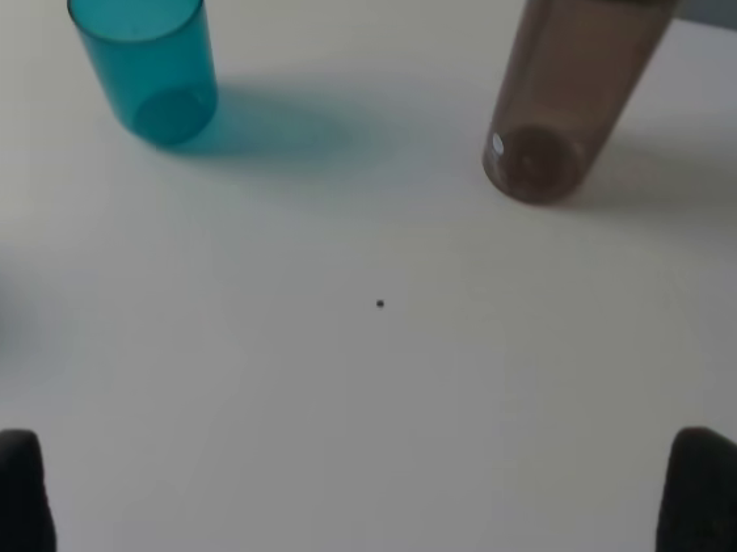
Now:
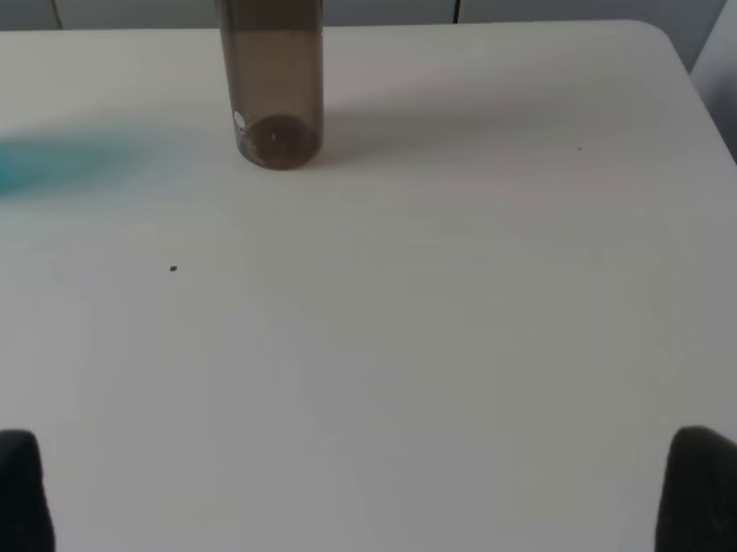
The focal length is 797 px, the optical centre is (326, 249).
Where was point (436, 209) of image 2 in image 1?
[703, 307]
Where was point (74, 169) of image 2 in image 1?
[295, 142]
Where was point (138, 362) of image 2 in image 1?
[326, 416]
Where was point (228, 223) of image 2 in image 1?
[453, 260]
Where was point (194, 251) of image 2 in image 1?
[409, 287]
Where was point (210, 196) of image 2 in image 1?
[438, 217]
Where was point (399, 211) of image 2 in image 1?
[657, 299]
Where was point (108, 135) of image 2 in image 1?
[339, 105]
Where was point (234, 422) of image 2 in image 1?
[416, 528]
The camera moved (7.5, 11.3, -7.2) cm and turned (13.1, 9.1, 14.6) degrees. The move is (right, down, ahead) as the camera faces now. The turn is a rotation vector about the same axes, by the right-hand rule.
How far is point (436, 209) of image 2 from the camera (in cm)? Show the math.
In image 1: (703, 307)
Lens distortion: small
Corrected for the turn = (703, 307) rotated by (-13.1, -9.1, -14.6) degrees = (592, 405)
Parallax in y = 405 - 209 = 196 px
Pixels from centre = 405 - 249 = 156 px
Depth = (focal length · move down - pixels from centre · move ahead) / parallax = (797 · 11.3 - 156 · (-7.2)) / 196 = (9006.1 - (-1123.2)) / 196 = 10129.3 / 196 = 51.7 cm
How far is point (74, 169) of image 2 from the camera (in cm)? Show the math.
In image 1: (295, 142)
Lens distortion: small
Corrected for the turn = (295, 142) rotated by (-13.1, -9.1, -14.6) degrees = (164, 351)
Parallax in y = 351 - 169 = 182 px
Pixels from centre = 351 - 249 = 102 px
Depth = (focal length · move down - pixels from centre · move ahead) / parallax = (797 · 11.3 - 102 · (-7.2)) / 182 = (9006.1 - (-734.4)) / 182 = 9740.5 / 182 = 53.5 cm
